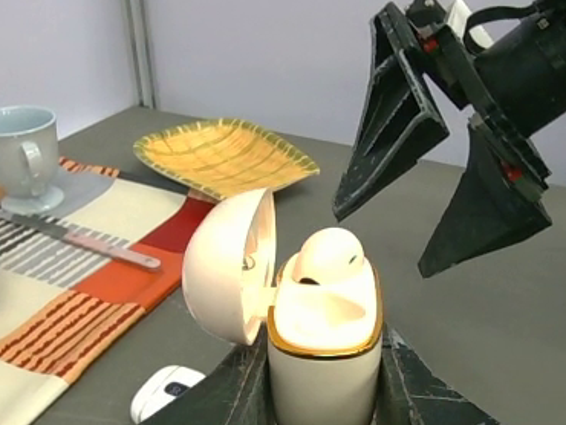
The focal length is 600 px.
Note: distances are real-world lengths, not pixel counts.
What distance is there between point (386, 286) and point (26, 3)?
599 mm

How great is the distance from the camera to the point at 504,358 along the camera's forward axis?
453 millimetres

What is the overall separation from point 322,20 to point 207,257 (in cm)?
77.7

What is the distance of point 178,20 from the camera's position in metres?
0.95

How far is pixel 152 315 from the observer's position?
50.7cm

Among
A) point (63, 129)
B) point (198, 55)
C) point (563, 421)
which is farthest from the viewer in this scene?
point (198, 55)

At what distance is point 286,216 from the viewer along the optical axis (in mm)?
656

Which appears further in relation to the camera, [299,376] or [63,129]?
[63,129]

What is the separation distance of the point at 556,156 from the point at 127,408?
2.092 feet

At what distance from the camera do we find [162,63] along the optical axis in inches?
39.18

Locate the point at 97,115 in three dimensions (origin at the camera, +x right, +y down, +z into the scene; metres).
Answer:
(-0.284, -0.147, 0.953)

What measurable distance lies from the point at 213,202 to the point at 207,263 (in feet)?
1.84

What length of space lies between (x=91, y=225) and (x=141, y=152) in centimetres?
13.1

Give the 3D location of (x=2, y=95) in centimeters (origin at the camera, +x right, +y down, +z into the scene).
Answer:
(-35.6, -14.7, 79.6)

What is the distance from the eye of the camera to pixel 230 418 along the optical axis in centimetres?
8.8

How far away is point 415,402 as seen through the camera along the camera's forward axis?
9.2 cm

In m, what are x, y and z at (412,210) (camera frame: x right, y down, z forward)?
(0.145, -0.002, 0.666)

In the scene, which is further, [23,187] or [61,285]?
[23,187]

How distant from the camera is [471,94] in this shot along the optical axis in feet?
1.05

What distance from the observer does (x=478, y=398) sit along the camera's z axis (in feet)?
1.37

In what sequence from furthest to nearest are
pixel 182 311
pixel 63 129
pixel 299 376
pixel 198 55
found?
pixel 198 55 > pixel 63 129 > pixel 182 311 > pixel 299 376

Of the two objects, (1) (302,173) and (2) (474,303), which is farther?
(1) (302,173)

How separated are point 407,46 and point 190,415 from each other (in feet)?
0.89
